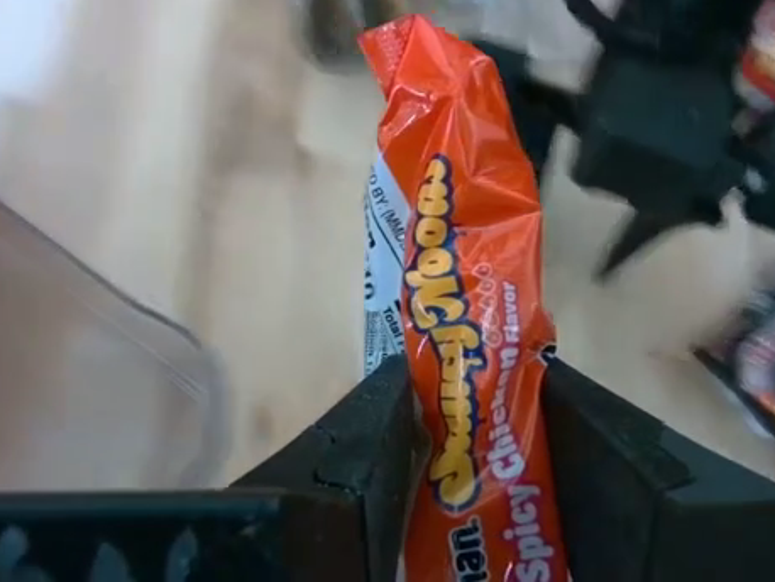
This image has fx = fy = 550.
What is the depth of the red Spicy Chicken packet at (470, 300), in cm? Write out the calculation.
Real span ≈ 2.5 cm
Opposite edges: (399, 308), (540, 293)
Apparent span = √((540 − 399)² + (308 − 293)²) = 142 px
Depth = focal length × real span / apparent span = 550 × 2.5 / 142 = 9.7 cm
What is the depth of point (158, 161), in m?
0.288
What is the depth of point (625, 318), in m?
0.334
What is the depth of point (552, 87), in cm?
25.9
